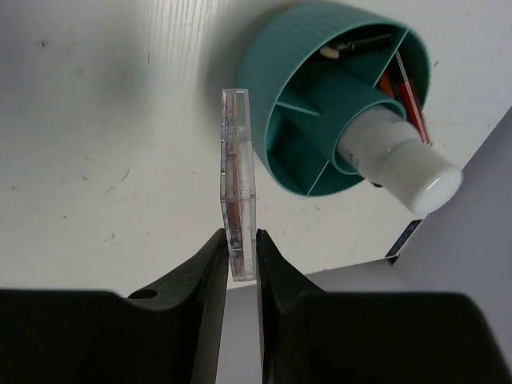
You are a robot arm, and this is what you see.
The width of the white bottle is 3.7 cm.
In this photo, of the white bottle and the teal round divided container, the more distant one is the teal round divided container.
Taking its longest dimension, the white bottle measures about 7.6 cm.
